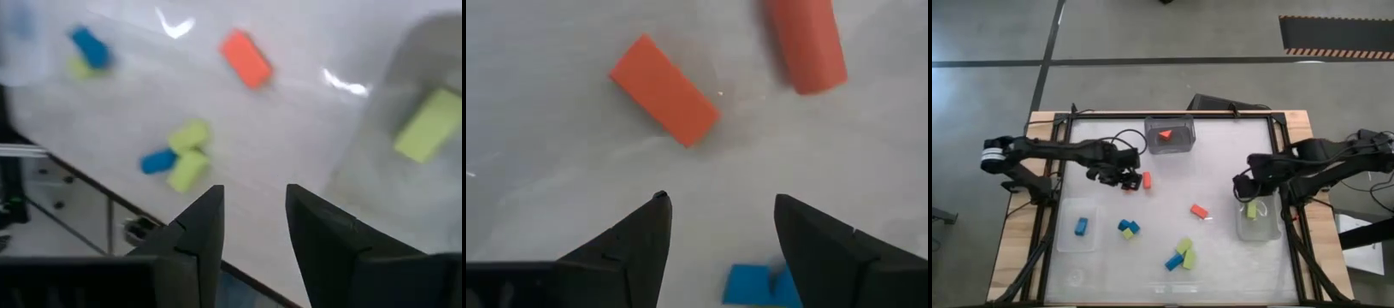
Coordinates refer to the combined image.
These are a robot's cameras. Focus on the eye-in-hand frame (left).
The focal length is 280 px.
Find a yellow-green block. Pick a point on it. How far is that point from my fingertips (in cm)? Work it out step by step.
Where the fingertips would meet: pixel (261, 200), depth ≈ 10.9 cm
Yellow-green block: pixel (434, 125), depth ≈ 23.1 cm
Forward = object depth - fingertip depth = 23.1 - 10.9 = 12.2 cm
Right of the fingertips ≈ 15.7 cm
Down from the fingertips ≈ -4.1 cm
Distance = √(forward² + right² + down²) = √(12.2² + 15.7² + (-4.1)²) = 20.3 cm
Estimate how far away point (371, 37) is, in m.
0.26
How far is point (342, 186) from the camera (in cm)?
31.5
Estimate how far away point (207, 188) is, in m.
0.41
